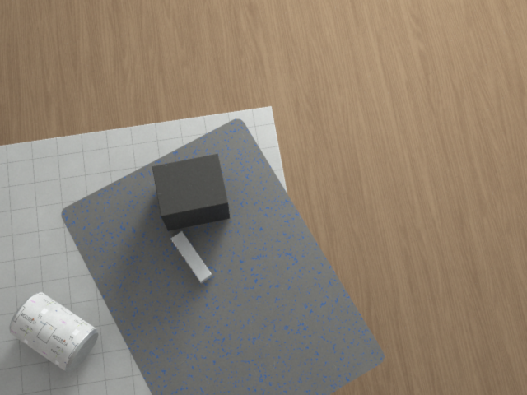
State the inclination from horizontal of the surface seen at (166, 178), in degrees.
0
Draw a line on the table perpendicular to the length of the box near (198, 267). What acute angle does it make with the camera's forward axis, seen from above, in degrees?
55
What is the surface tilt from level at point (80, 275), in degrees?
0
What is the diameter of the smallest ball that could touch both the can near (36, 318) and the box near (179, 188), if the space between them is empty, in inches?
7.3
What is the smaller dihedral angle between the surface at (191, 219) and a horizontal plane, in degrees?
90
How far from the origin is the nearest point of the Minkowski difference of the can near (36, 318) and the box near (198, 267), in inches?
6.6
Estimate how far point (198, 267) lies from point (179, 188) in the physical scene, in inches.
5.2
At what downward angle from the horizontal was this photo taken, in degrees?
74
